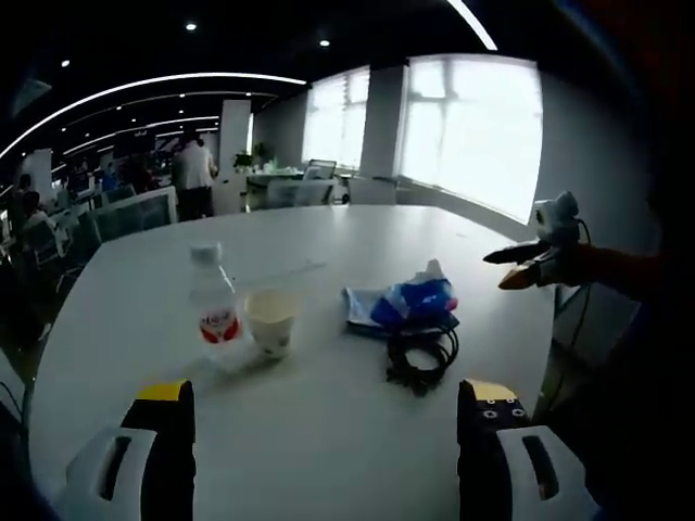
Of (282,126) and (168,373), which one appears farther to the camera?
(282,126)

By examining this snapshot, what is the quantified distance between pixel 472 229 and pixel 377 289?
804 millimetres

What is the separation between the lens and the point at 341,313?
0.41 m

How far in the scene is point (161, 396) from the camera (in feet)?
0.23

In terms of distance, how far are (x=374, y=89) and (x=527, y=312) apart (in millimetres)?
3430

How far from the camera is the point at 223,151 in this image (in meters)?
3.97

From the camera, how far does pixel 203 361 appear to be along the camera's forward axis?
0.29 meters

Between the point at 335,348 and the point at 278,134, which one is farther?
the point at 278,134

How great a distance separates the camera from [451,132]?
1.97 m

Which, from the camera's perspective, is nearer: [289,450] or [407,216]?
[289,450]

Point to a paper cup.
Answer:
(269,320)

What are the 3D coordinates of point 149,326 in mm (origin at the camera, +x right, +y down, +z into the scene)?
(-358, 96, 322)

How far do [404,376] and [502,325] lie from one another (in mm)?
269

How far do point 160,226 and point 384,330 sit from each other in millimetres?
1063

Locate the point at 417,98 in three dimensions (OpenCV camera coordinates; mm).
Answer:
(985, -2196, 2101)

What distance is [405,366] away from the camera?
0.31 m

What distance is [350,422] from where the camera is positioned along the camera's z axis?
0.770 feet

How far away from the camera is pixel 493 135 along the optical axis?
1.56 meters
